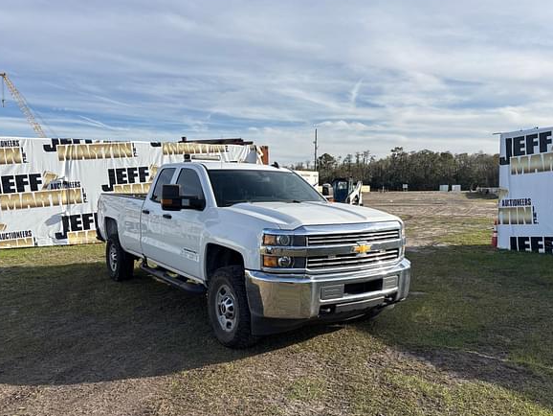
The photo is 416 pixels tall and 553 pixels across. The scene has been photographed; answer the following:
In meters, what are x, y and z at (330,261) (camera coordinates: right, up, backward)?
(0.52, -0.51, -4.38)

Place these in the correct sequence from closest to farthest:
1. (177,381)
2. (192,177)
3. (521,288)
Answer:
(177,381)
(192,177)
(521,288)

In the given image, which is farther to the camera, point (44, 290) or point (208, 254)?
point (44, 290)

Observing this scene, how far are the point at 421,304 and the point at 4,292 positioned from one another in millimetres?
6511

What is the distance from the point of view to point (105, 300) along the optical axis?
6.84m

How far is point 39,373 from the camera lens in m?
4.26

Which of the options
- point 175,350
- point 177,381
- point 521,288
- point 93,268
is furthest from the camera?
point 93,268

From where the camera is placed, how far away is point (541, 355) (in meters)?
4.52

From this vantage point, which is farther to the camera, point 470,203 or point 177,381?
point 470,203

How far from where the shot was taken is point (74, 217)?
13.5m

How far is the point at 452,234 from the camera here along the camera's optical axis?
14556mm

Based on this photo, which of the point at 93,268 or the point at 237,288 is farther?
the point at 93,268

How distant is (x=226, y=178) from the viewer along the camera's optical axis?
570cm

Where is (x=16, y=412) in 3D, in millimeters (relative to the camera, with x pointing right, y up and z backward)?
(-2006, -1578, -3543)

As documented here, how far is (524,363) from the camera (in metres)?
4.32

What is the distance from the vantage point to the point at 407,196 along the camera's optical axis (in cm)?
5087

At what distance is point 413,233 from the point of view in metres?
14.9

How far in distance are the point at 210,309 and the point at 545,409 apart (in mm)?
3153

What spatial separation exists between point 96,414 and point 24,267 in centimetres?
738

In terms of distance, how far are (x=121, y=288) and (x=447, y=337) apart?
5128 mm

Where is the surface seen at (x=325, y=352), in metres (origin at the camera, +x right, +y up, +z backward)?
(0.50, -1.46, -4.64)

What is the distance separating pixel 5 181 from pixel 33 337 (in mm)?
8969

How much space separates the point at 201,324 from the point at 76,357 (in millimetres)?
1473
